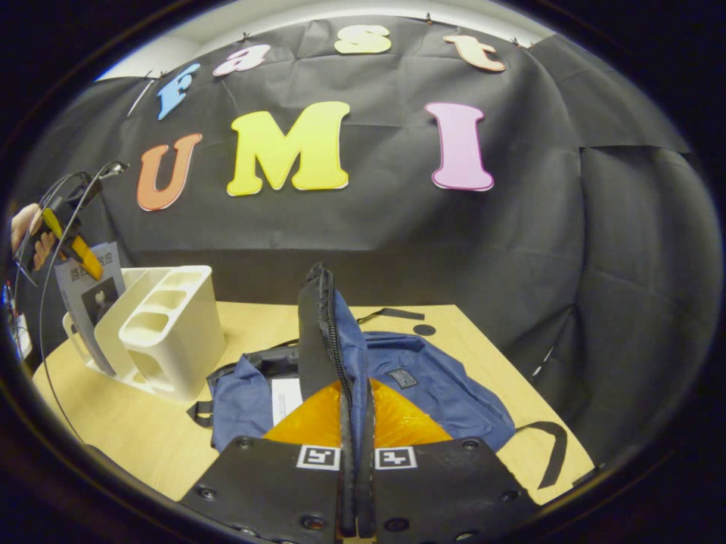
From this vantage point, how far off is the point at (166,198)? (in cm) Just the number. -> 60.3
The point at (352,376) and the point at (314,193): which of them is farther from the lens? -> point at (314,193)
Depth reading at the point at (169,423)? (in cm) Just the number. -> 21.6
